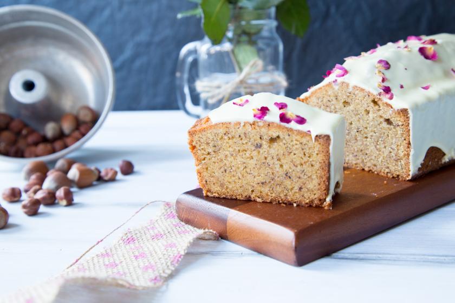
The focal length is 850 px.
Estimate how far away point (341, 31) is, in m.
0.897
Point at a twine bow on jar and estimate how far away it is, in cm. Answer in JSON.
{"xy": [242, 83], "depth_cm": 78.3}
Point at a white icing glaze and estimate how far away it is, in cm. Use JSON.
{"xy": [299, 109], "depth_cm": 57.5}
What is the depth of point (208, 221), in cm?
57.8
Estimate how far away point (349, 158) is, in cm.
64.3
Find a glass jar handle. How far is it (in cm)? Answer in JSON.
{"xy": [184, 78], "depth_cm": 84.1}
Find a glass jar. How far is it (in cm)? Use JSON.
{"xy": [233, 63], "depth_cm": 80.2}
